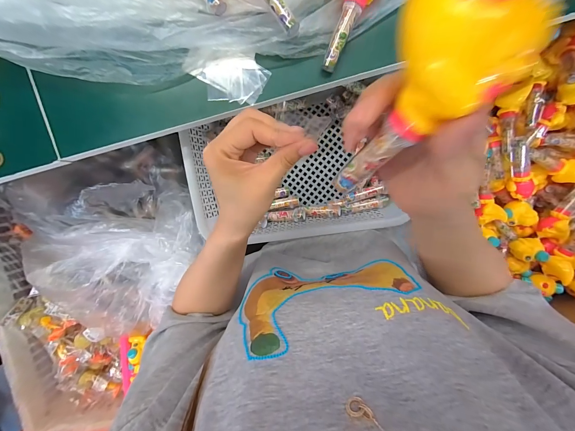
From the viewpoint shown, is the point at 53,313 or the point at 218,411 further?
the point at 53,313

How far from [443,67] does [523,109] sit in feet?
1.981

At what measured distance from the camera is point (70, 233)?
57.1cm

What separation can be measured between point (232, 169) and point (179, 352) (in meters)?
0.216

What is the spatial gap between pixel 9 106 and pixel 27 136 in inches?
1.93

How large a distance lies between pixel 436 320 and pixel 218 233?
21.3cm

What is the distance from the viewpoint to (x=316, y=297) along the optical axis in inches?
9.79

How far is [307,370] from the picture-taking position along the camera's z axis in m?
0.198

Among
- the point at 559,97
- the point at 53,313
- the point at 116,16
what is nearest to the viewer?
the point at 116,16

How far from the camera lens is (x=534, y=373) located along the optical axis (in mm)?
185

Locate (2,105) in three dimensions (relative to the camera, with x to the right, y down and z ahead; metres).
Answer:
(-0.402, -0.155, 0.358)

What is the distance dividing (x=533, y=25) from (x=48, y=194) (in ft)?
2.441

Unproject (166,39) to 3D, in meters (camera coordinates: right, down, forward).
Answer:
(-0.140, -0.205, 0.295)

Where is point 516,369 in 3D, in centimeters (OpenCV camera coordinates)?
(17.4, 11.7, 19.3)

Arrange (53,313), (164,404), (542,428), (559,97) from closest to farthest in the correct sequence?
(542,428) → (164,404) → (559,97) → (53,313)

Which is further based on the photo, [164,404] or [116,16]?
[116,16]

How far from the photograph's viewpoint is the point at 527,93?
486mm

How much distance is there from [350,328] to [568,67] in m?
0.659

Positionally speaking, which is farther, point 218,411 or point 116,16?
point 116,16

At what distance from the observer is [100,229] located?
22.65 inches

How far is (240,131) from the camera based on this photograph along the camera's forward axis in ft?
0.661

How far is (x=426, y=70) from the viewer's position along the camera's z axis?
4.65 inches

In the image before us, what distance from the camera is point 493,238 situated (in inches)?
21.86
